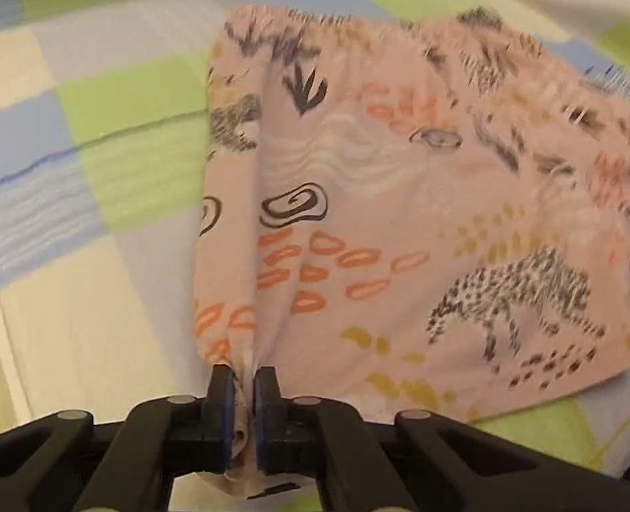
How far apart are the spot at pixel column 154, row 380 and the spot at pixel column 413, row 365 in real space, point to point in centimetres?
10.6 cm.
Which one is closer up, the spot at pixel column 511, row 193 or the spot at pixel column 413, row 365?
The spot at pixel column 413, row 365.
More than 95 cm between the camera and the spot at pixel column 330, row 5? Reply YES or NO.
NO.
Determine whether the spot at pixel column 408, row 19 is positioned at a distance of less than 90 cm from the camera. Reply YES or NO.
YES.
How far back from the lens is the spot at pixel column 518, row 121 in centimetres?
35.1 cm.
